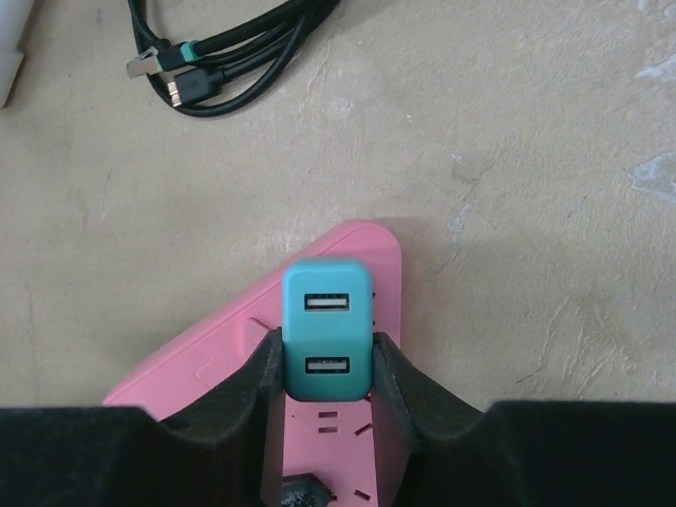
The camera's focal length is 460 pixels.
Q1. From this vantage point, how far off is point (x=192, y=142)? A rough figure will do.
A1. 24 centimetres.

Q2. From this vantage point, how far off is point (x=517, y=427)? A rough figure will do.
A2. 3 centimetres.

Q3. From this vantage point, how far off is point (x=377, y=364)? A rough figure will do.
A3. 11 centimetres.

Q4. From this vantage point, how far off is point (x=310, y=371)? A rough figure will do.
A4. 13 centimetres.

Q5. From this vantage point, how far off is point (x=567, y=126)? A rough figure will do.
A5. 18 centimetres.

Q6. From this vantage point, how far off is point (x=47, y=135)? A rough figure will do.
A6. 29 centimetres.

